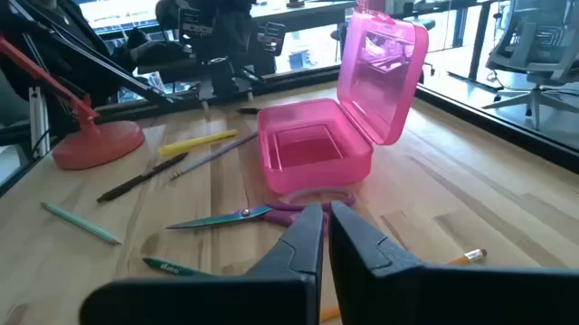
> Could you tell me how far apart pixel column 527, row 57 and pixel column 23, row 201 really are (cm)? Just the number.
278.5
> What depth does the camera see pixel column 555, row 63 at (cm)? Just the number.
194.9
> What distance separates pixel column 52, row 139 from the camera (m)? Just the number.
0.594
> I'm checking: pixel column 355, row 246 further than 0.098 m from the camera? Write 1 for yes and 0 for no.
0
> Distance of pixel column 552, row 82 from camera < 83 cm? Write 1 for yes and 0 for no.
0
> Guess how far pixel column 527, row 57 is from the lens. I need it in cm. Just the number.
208.6
